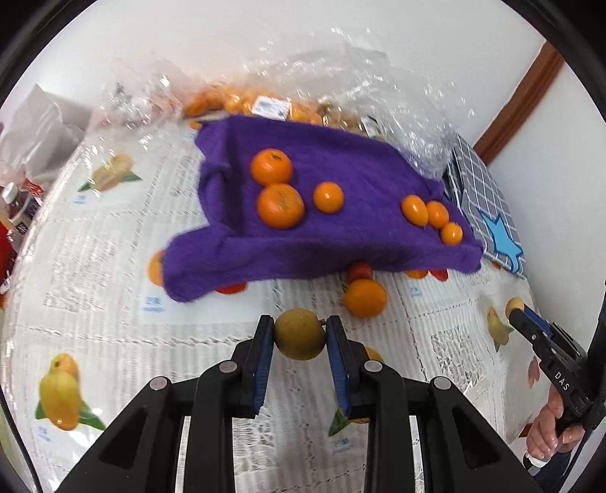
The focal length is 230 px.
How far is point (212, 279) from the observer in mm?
156

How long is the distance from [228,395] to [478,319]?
1.029 ft

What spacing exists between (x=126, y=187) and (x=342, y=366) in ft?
0.850

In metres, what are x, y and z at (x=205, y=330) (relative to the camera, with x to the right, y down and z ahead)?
(-0.066, 0.047, 0.151)

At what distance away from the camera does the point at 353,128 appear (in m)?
0.342

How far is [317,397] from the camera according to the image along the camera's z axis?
14.6 cm

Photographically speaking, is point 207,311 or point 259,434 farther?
point 207,311

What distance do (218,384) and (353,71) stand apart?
47.3 centimetres

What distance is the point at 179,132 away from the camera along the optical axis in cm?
25.6

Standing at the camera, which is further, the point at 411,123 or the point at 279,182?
the point at 411,123

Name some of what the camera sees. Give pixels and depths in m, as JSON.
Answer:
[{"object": "loose orange", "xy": [364, 298], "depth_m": 0.175}, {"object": "purple towel", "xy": [341, 247], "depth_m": 0.179}, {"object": "counter", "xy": [114, 247], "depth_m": 0.157}]

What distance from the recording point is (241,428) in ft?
0.397

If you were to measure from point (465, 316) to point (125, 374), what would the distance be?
34.4cm

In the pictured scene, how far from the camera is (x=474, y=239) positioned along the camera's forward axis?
0.257m

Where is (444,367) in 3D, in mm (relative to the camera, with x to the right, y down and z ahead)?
(145, 104, 184)

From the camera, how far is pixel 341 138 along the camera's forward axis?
30.2cm

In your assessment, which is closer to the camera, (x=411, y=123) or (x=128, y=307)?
(x=128, y=307)

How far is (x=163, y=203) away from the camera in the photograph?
0.194m
